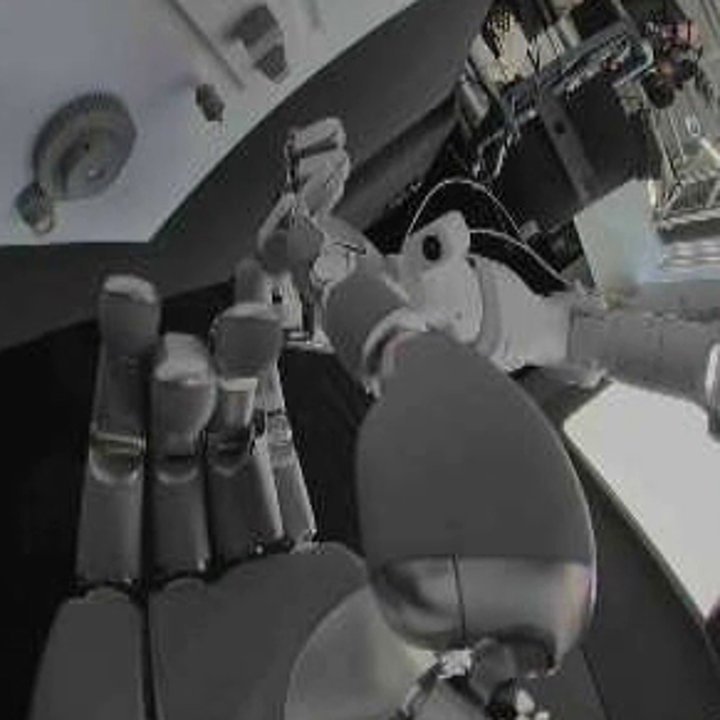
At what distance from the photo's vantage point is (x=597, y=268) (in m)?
2.45

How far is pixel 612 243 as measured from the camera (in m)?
2.33

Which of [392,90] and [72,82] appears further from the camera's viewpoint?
[392,90]

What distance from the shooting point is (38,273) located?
184 millimetres

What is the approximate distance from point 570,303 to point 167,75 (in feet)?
1.70

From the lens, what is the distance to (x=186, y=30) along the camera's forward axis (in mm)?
128

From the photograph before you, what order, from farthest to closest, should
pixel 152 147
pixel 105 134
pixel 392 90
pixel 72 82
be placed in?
pixel 392 90 → pixel 152 147 → pixel 105 134 → pixel 72 82

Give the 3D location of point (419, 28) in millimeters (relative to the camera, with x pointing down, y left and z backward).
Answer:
(-284, -72, -290)

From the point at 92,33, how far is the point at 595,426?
213.9 cm

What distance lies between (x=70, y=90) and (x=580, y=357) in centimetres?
56.6

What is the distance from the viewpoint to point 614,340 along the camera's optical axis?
0.39 m

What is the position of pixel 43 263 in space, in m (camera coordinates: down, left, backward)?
(-0.062, 0.249, -0.182)

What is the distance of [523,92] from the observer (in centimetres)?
82.2

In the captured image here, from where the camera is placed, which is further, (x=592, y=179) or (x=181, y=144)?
(x=592, y=179)

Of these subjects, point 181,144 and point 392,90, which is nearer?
point 181,144

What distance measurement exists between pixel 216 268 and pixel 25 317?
391 millimetres

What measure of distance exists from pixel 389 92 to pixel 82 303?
1.479ft

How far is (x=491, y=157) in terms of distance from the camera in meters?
0.98

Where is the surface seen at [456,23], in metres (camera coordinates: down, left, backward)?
(-0.329, -0.129, -0.323)

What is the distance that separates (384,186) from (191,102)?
1.04m

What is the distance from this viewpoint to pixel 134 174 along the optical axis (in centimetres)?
19.6

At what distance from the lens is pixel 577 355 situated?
42.5 cm

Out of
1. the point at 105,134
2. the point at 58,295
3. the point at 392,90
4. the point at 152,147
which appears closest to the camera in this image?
the point at 105,134
